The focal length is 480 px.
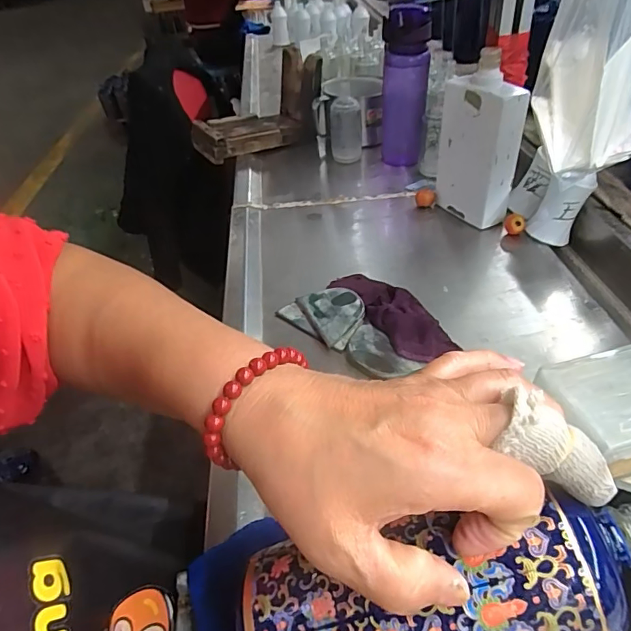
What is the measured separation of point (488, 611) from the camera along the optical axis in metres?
0.178

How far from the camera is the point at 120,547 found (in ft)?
0.925

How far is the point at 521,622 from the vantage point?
0.576 ft

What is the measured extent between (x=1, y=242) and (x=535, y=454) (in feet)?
0.946

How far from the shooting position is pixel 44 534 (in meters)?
0.228

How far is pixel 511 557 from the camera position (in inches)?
7.22

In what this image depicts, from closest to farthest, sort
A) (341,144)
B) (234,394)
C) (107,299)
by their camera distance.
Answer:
(234,394)
(107,299)
(341,144)

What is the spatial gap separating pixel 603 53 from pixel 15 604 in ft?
1.746

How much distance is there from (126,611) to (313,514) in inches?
6.92

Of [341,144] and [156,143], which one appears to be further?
[156,143]

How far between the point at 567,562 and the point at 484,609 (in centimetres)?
3.8

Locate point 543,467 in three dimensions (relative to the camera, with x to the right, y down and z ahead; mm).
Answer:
(91, 61, 181)

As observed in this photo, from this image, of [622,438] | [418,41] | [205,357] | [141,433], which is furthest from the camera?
[141,433]

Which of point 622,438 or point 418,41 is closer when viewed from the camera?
point 622,438

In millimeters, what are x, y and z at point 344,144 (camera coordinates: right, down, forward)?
(56, -301, 865)

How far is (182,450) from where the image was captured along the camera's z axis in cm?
113.7

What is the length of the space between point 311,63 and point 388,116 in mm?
179

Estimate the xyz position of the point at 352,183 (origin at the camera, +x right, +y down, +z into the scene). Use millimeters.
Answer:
(68, -225, 834)

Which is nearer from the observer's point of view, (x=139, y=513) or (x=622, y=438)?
(x=622, y=438)

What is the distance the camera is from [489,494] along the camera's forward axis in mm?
162

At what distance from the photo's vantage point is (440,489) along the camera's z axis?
162mm

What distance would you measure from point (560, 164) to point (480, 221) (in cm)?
21.6

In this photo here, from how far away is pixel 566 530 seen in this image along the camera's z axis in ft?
0.602
